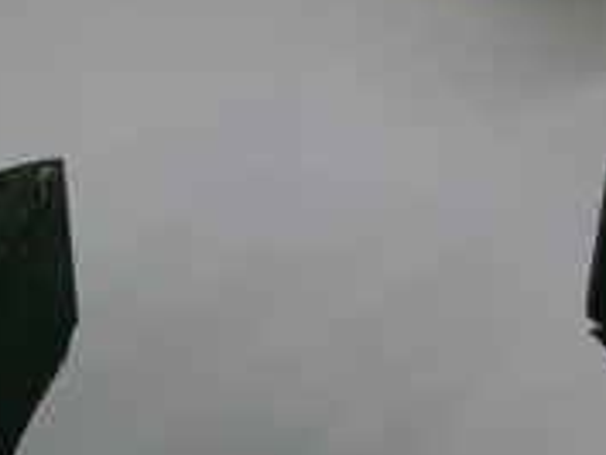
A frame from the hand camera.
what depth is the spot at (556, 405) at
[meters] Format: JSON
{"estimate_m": 0.166}
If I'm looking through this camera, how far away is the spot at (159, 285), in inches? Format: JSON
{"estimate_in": 6.5}
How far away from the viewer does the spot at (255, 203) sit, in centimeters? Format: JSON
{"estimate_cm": 18.6}
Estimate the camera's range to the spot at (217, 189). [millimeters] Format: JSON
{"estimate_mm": 186}
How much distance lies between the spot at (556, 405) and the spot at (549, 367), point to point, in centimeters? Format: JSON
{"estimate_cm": 0.9}
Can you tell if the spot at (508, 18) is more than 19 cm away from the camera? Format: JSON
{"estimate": true}
